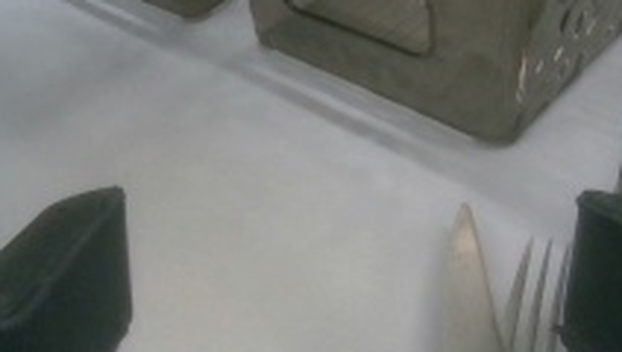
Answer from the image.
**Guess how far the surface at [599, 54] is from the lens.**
Maybe 0.290 meters.

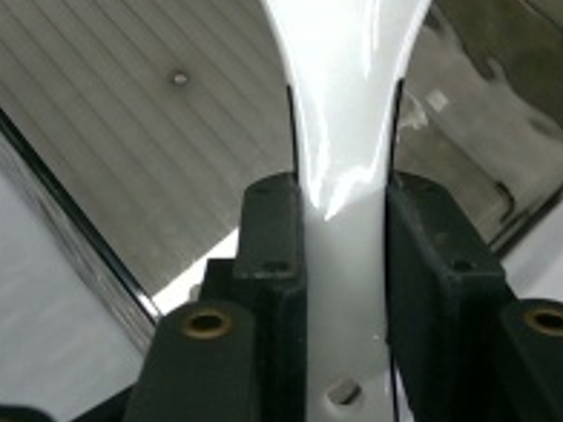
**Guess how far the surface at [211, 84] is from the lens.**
Maybe 0.252 meters.

